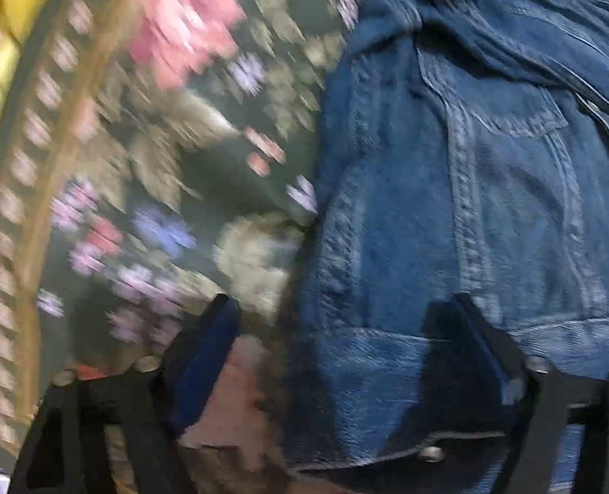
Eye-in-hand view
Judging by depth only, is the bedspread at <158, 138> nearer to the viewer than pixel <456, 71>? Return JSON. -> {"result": true}
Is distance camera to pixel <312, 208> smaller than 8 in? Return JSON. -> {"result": true}
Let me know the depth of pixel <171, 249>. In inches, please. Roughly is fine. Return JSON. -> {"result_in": 5}
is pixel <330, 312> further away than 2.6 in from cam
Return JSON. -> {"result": true}
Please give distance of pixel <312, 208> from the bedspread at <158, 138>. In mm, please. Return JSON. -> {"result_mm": 70}
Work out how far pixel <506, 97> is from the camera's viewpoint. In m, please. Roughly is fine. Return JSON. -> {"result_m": 0.15}
